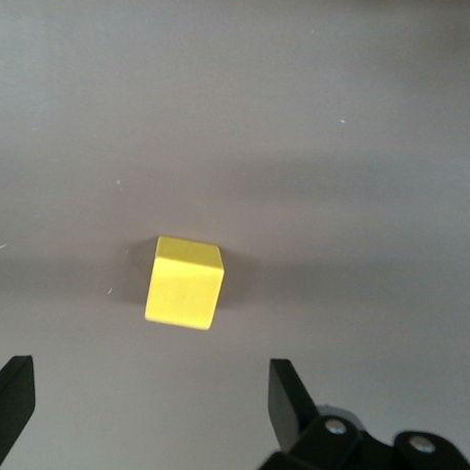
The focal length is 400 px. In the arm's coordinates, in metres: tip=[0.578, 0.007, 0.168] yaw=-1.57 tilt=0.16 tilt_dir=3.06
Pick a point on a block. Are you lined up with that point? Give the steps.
Block: pixel (184, 282)
Spot straight below the gripper: (166, 262)
Error right in the picture ≈ 0.012 m
Error up in the picture ≈ -0.015 m
Picture right, in the arm's axes = (cos(yaw), sin(yaw)) = (cos(-1.57), sin(-1.57)) = (0.001, -1.000)
Picture up, in the arm's axes = (-sin(yaw), cos(yaw)) = (1.000, 0.001)
Move = error right × picture right + error up × picture up = 0.012 × (0.001, -1.000) + (-0.015) × (1.000, 0.001) = (-0.015, -0.012) m
Goal = tip + move = (0.578, 0.007) + (-0.015, -0.012) = (0.563, -0.005) m
Distance to move = √((-0.015)² + (-0.012)²) = 0.019 m
Lined up (within 0.02 m)? 0.019 < 0.02, so yes
